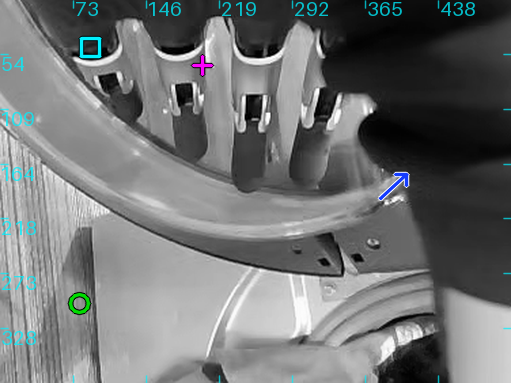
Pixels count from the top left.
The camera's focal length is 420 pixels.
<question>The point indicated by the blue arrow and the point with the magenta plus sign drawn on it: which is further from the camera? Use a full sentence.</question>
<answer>Between the point with the magenta plus sign drawn on it and the point indicated by the blue arrow, the one that lies farther from the camera is the point with the magenta plus sign drawn on it.</answer>
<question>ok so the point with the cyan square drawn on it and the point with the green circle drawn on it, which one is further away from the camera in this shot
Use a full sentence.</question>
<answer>In terms of distance to the camera, between the point with the cyan square drawn on it and the point with the green circle drawn on it the larger belongs to the point with the green circle drawn on it.</answer>
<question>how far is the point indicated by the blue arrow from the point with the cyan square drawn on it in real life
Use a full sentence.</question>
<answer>The estimated distance from the point indicated by the blue arrow to the point with the cyan square drawn on it is 0.088 metres.</answer>
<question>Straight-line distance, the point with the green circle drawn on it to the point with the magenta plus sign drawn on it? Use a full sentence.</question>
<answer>Measured in 3D, the distance from the point with the green circle drawn on it to the point with the magenta plus sign drawn on it is 0.565 metres.</answer>
